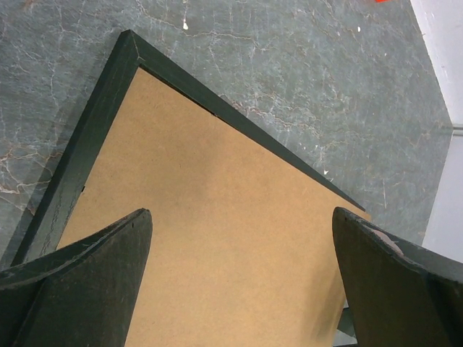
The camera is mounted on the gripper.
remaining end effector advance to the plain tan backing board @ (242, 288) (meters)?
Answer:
0.034
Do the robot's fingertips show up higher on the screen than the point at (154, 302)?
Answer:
yes
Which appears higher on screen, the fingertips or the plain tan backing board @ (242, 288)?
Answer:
the fingertips
